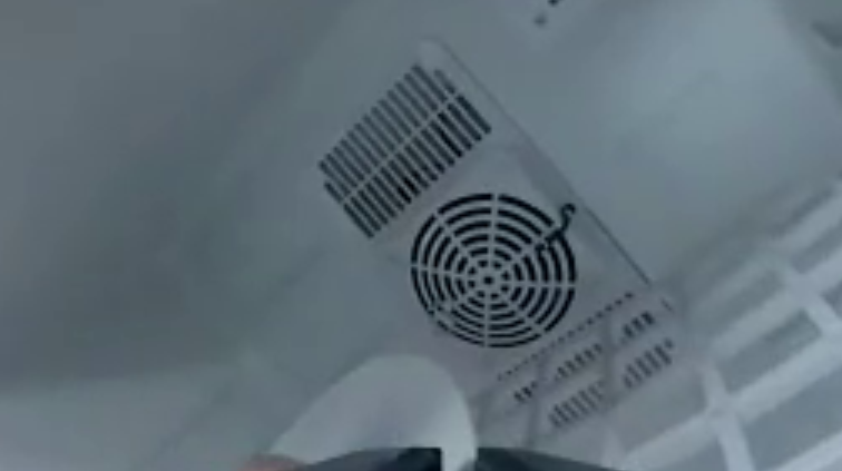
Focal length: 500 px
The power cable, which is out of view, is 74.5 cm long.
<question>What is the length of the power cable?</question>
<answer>74.5 cm</answer>
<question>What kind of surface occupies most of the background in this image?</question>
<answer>The background is mostly a smooth, pale grey panel or wall.</answer>
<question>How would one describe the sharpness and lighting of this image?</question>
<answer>The image is rather blurry and dimly lit, with a cool bluish-grey cast.</answer>
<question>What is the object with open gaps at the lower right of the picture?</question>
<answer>It is a pale lattice-like structure with crossing bars.</answer>
